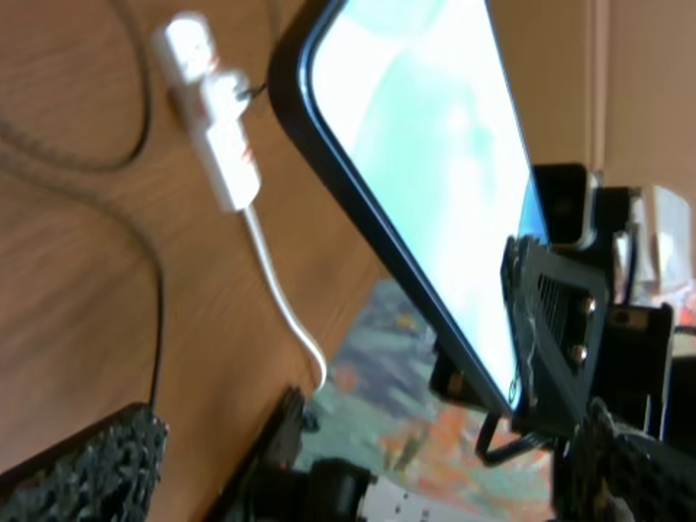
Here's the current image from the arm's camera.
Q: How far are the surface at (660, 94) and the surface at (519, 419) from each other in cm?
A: 72.8
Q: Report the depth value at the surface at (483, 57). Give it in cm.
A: 12.1
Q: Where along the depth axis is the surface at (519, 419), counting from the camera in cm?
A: 18.5
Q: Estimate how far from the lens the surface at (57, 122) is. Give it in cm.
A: 39.6
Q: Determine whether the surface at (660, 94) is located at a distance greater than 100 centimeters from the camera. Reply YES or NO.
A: NO.
